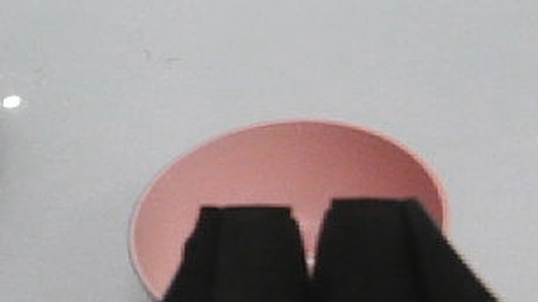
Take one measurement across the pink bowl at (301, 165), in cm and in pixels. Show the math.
Actual span ≈ 13.6 cm
Opposite edges: (131, 228), (424, 163)
Span in pixels = √((424 − 131)² + (228 − 163)²) = 300 px
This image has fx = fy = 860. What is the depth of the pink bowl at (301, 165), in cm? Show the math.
Depth = focal length × actual span ÷ span in pixels = 860 × 13.6 ÷ 300 = 39.0 cm
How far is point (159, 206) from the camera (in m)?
0.387
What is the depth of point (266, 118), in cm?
53.7
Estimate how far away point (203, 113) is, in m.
0.547
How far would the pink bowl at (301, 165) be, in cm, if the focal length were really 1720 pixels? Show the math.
Depth = focal length × actual span ÷ span in pixels = 1720 × 13.6 ÷ 300 = 78.0 cm
